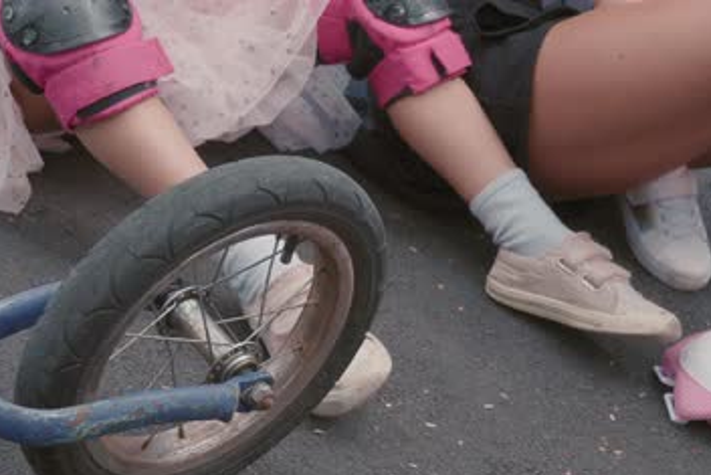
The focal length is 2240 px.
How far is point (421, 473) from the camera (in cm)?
184.4
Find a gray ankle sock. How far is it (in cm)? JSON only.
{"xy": [518, 215], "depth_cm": 202.3}
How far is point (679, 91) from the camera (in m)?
1.967
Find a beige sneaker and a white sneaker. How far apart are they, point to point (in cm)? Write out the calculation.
Beige sneaker: at (578, 292), depth ≈ 200.8 cm
White sneaker: at (669, 231), depth ≈ 220.4 cm
Gap across the image ≈ 11.5 cm
Depth gap = 220.4 - 200.8 = 19.6 cm
Distance = √(gap across the image² + depth gap²) = √(11.5² + 19.6²) = 22.7 cm
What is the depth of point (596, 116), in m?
2.009
